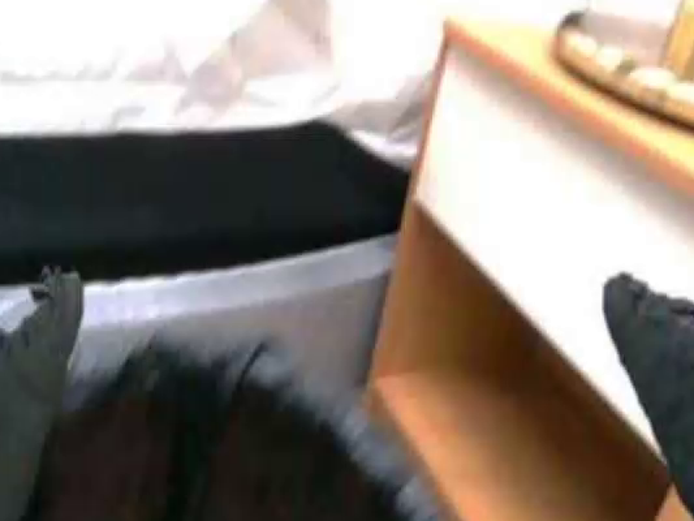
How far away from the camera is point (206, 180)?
69.2cm

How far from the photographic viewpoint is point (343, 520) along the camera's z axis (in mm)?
288

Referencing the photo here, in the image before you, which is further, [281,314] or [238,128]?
[281,314]

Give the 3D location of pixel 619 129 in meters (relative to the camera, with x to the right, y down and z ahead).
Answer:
(0.217, -0.078, 0.533)

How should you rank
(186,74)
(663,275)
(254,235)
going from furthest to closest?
(254,235) > (186,74) > (663,275)

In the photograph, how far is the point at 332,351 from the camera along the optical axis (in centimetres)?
83.8

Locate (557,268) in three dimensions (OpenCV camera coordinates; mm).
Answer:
(191, 6, 600)

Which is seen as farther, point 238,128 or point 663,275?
point 238,128

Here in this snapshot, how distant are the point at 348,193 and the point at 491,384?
0.302 metres

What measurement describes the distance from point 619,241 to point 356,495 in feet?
1.166

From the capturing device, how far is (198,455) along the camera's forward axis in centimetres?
30.9

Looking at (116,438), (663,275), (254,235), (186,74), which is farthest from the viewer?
(254,235)

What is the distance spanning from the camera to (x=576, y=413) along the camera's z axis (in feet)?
3.020

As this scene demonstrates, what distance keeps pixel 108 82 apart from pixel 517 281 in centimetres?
41.7

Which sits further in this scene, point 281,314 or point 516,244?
point 281,314

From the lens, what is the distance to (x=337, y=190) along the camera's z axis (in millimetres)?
802

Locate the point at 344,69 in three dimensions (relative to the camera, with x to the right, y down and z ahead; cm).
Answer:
(-0.4, -13.9, 62.7)

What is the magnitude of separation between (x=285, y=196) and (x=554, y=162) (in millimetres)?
304

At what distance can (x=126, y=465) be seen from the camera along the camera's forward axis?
293 mm

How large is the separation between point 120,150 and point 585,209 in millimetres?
441

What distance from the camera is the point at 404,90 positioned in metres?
0.798

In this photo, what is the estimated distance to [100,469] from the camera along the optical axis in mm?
284

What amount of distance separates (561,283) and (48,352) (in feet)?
1.802
